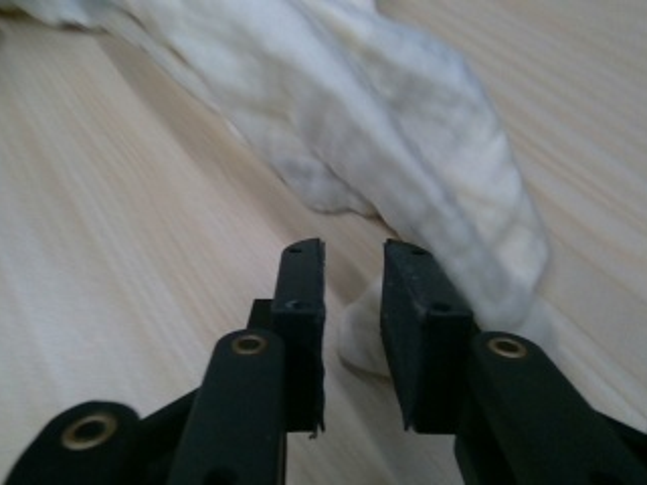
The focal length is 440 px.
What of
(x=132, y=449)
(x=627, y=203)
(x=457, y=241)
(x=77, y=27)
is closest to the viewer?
(x=132, y=449)

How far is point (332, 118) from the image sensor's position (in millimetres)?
128

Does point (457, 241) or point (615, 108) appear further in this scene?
point (615, 108)

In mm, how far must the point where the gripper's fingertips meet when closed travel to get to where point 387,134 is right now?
37

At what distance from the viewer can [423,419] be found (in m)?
0.07

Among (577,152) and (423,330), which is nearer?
(423,330)

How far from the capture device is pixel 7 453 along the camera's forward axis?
0.11 m

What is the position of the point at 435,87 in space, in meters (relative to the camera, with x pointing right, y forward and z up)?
(0.037, 0.147, 0.052)

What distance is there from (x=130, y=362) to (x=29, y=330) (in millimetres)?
34

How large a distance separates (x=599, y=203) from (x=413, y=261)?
0.09 m

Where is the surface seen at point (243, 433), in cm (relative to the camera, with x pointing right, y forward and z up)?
(-0.9, 5.1, -2.2)

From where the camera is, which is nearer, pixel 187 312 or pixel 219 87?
pixel 187 312

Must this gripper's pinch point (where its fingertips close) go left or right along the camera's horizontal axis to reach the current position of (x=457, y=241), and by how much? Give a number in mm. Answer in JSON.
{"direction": "right", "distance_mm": 29}

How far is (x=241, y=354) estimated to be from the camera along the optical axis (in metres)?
0.07

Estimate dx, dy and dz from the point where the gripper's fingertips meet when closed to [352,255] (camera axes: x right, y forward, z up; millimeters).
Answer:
(4, 19, 3)

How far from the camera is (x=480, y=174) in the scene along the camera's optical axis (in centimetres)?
13.5

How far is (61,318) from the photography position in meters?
0.13

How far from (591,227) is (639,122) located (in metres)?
0.05

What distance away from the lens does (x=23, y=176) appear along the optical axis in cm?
15.4

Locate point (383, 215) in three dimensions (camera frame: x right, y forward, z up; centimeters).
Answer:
(1.7, 12.9, 0.8)

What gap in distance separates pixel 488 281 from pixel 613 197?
0.234ft

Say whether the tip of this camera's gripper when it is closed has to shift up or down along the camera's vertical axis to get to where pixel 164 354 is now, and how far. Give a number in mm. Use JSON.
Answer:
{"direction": "down", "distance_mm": 25}

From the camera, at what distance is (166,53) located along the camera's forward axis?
0.18 meters

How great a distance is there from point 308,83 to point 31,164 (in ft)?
0.35

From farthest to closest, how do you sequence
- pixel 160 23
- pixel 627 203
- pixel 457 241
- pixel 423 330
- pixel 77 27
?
pixel 77 27, pixel 160 23, pixel 627 203, pixel 457 241, pixel 423 330

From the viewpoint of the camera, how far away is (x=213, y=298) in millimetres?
131

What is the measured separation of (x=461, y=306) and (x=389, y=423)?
53mm
